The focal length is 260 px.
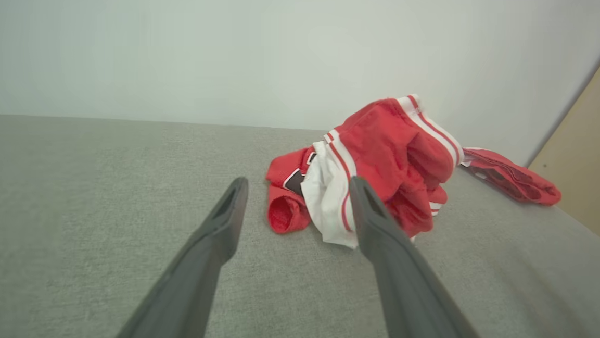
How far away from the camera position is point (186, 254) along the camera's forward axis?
0.228 ft

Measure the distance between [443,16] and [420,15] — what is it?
0.243ft

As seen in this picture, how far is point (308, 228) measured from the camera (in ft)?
0.799

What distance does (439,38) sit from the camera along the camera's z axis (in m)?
0.678

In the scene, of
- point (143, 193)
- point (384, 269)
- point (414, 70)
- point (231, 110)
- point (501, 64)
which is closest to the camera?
point (384, 269)

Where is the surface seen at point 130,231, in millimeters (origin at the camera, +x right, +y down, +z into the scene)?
(-136, 50, 194)

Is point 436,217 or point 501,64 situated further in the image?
point 501,64

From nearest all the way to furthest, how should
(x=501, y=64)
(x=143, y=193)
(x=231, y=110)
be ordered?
(x=143, y=193) → (x=231, y=110) → (x=501, y=64)

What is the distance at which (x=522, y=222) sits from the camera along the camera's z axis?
361mm

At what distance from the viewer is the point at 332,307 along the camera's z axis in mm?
187

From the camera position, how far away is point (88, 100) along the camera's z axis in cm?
46.8

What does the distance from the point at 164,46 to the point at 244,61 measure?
156 millimetres

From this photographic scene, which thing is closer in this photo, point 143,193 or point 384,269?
point 384,269

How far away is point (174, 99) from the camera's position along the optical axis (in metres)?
0.527

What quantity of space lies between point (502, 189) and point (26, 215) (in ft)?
2.039

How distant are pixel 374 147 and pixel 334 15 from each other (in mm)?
470

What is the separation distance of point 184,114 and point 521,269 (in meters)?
0.623

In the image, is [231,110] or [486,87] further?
[486,87]

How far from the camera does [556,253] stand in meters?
0.318

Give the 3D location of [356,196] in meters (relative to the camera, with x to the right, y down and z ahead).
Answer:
(0.022, 0.011, 0.099)

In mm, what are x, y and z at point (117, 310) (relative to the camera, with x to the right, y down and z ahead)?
(-115, 89, 147)

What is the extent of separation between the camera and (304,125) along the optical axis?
2.193 feet

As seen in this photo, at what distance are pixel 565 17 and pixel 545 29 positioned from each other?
9.9cm
